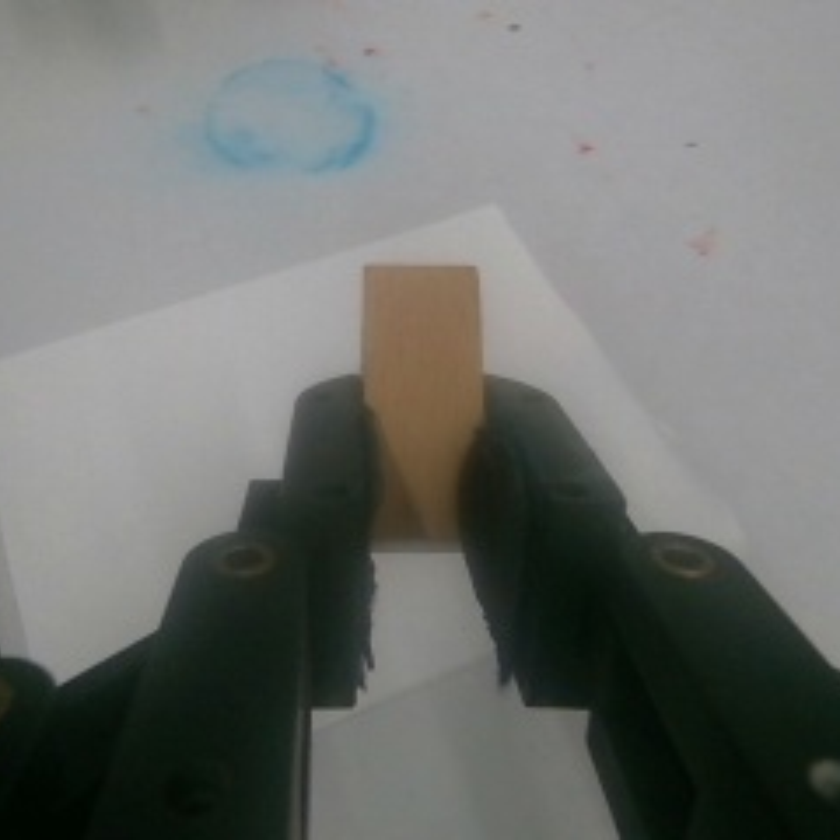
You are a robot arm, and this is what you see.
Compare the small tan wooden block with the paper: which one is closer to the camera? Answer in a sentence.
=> From the camera's viewpoint, the closer of the small tan wooden block and the paper is the small tan wooden block.
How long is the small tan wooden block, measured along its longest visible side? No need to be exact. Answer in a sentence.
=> The true length of the small tan wooden block, not its pixel size, is 4 cm.
